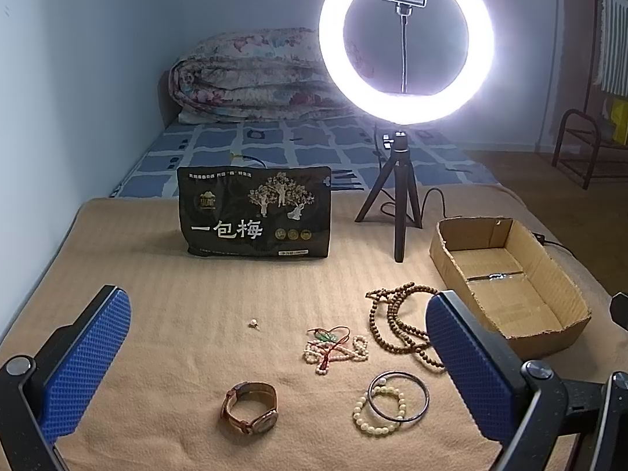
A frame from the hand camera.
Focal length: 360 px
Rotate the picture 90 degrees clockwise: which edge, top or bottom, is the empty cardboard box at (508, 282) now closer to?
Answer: bottom
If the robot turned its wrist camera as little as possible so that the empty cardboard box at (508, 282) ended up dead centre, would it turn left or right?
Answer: right
